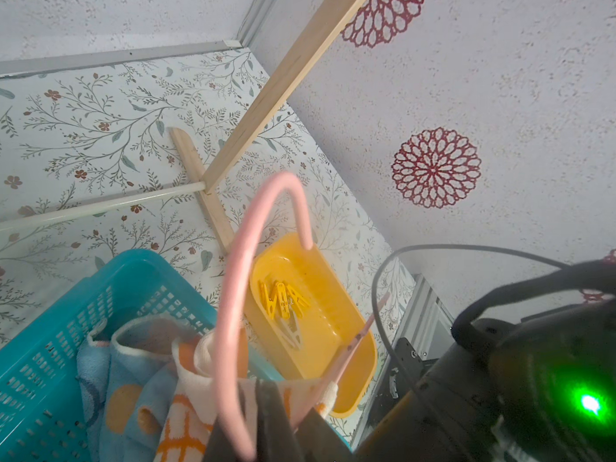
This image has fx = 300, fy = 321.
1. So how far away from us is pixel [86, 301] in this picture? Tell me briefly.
Pixel [86, 301] sits about 9.2 in away.
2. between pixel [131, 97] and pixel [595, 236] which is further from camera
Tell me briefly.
I'd go with pixel [595, 236].
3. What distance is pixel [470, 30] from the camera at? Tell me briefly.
Looks like 23.0 in.
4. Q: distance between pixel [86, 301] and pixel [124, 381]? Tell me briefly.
Somewhere around 3.5 in.
